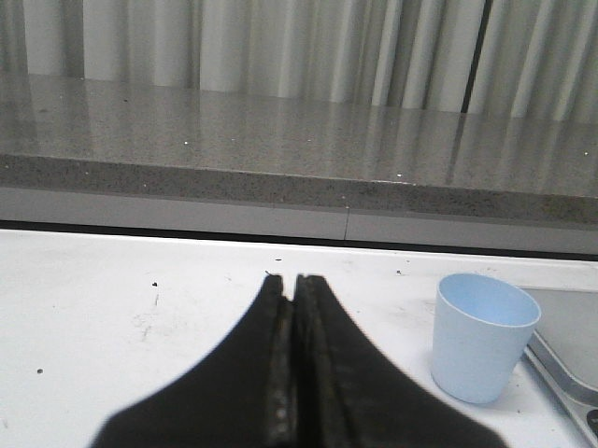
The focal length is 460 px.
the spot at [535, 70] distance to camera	100.4 cm.
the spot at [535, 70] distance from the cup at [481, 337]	85.9 cm.
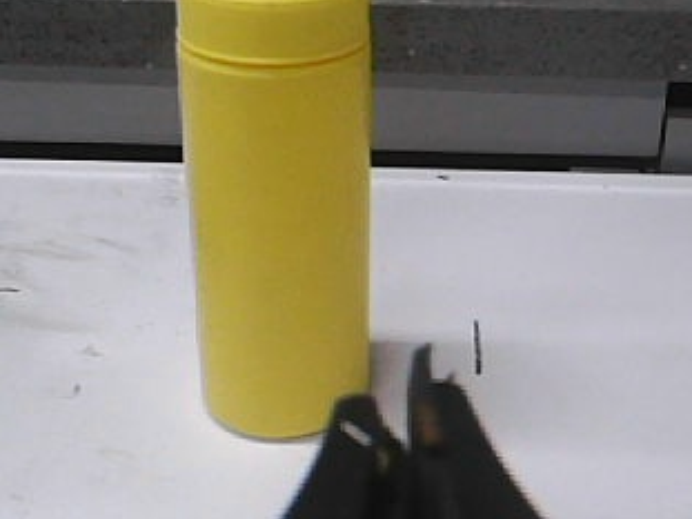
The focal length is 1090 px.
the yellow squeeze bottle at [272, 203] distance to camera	35.0 cm.
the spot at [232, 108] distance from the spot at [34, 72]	29.0 cm.
